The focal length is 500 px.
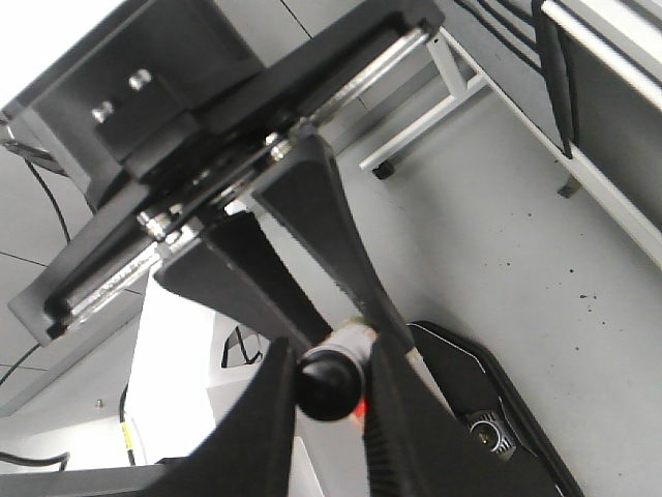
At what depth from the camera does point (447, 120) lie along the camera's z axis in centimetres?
126.2

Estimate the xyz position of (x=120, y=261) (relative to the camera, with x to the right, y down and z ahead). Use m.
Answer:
(-0.070, 0.008, 0.166)

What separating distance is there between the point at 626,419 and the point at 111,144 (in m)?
1.028

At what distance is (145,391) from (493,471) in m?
0.508

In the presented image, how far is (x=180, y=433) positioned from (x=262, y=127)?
1.391ft

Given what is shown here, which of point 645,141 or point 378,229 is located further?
point 378,229

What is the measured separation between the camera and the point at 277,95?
0.138 metres

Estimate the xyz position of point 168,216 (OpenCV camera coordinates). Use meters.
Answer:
(-0.049, -0.006, 0.148)

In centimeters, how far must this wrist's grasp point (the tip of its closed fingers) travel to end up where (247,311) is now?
4.8

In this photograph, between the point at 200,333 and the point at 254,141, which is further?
the point at 200,333

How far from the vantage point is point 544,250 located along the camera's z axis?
3.480 ft

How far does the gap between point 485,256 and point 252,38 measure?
0.659 m

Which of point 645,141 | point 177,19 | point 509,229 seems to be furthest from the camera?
point 509,229

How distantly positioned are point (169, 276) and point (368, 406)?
0.249 feet

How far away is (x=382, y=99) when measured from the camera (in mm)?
1257

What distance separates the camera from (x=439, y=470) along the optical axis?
6.5 cm

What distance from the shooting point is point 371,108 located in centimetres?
126.5

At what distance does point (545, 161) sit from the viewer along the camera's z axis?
1119 mm

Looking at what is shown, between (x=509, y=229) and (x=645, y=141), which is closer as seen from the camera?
(x=645, y=141)

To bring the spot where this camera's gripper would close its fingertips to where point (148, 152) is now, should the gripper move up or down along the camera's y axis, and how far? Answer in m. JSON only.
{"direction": "up", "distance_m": 0.052}

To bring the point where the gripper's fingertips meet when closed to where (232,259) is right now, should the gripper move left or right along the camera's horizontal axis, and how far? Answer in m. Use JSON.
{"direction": "left", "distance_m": 0.031}

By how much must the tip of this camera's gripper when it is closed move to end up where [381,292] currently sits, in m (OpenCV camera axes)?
(0.014, -0.015, 0.041)

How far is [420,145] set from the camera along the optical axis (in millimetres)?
1278

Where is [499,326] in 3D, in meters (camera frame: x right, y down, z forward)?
(0.339, 0.184, 1.053)

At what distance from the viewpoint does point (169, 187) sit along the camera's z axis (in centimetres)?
14.2

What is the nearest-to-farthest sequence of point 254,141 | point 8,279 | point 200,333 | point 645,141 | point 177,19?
point 177,19, point 254,141, point 645,141, point 200,333, point 8,279

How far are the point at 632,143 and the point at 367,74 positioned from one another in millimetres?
431
